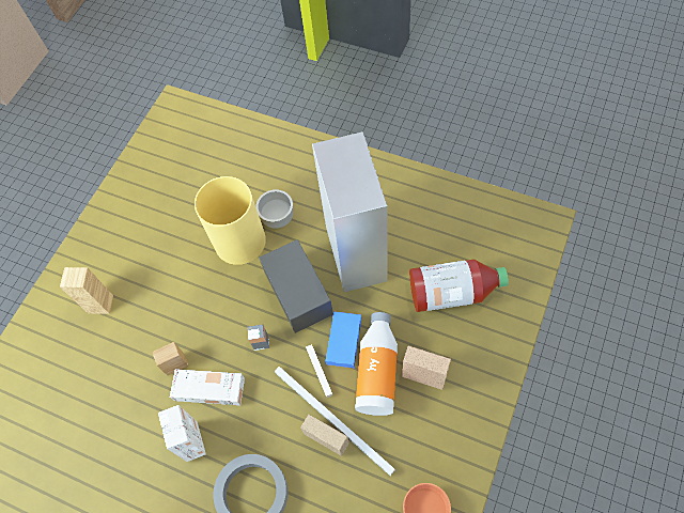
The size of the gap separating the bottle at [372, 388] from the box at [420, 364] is 10 mm.
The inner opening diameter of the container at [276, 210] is 56 mm.
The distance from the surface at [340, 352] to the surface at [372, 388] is 92 mm.
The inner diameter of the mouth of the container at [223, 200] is 85 mm.
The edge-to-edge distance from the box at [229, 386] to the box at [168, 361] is 5 mm.
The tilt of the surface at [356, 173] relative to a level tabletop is 0 deg.
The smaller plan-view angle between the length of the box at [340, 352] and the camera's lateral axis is 81 deg.
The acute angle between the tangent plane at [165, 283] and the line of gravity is 90 deg.
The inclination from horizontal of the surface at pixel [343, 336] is 0 deg.
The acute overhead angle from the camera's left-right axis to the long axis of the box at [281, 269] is 63 deg.
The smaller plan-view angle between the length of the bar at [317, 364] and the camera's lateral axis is 67 deg.
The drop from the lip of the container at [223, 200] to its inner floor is 132 mm.
